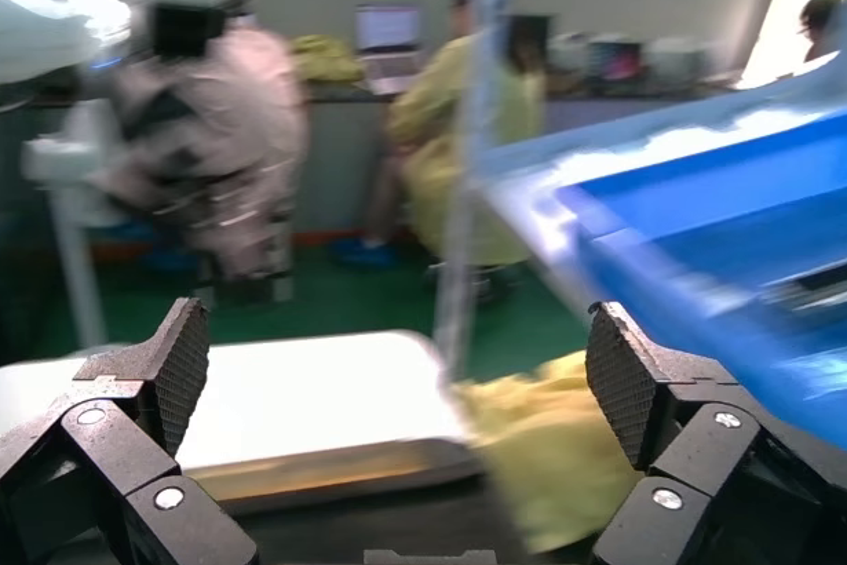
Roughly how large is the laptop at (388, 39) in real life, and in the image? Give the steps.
True span ≈ 38.5 cm
Edge pixels: (388, 6), (388, 94)
Apparent span = 94 − 6 = 88 px
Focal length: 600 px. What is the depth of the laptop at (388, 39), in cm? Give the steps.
Depth = focal length × true span / apparent span = 600 × 38.5 / 88 = 262.5 cm
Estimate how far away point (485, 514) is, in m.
0.578
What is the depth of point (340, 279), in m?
2.642
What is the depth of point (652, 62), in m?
2.976
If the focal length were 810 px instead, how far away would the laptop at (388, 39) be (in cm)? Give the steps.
Depth = focal length × true span / apparent span = 810 × 38.5 / 88 = 354.4 cm
